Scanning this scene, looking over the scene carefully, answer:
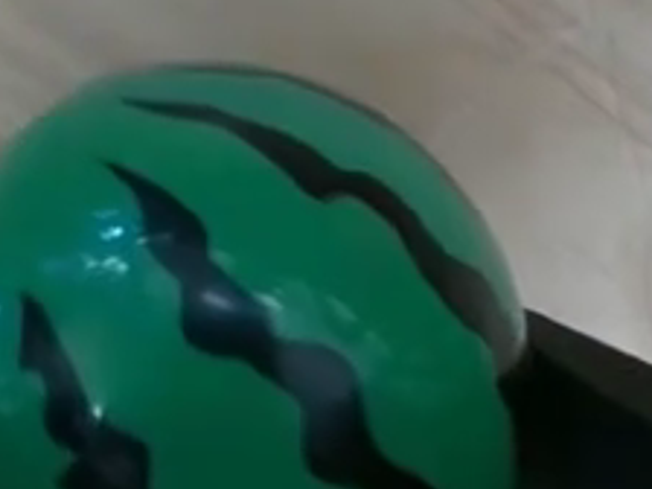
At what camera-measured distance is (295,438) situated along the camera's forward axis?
78mm

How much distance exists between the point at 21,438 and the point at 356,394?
0.028 meters

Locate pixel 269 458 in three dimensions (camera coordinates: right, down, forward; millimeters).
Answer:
(-5, 17, 77)

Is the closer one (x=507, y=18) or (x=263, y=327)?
(x=263, y=327)

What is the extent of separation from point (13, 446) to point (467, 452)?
0.038 meters

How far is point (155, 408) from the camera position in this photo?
0.076 metres

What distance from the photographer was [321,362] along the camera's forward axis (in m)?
0.078

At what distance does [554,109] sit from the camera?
0.121m

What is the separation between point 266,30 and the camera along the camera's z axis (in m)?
0.112

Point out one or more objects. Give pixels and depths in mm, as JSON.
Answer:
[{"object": "striped green ball", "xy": [208, 365], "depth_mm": 76}]

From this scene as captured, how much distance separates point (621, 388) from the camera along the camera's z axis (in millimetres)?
90

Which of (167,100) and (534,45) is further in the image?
(534,45)

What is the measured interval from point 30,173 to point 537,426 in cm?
5.4

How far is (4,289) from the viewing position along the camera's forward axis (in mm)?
77

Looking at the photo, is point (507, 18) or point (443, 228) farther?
point (507, 18)

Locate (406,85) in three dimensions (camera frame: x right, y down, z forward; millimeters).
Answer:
(9, -19, 118)

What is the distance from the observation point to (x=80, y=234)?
0.076 m

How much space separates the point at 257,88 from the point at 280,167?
11mm
